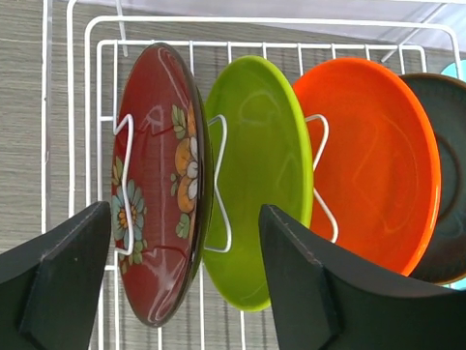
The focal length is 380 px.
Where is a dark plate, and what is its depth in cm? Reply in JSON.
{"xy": [464, 184], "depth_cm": 22.4}
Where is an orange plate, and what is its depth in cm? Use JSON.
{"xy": [372, 164], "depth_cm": 20.7}
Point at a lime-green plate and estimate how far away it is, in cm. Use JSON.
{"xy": [261, 174], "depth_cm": 20.0}
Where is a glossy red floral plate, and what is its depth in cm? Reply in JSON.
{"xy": [160, 184], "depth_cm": 18.2}
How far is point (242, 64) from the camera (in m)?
0.22
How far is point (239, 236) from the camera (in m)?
0.22
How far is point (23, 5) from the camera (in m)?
0.31
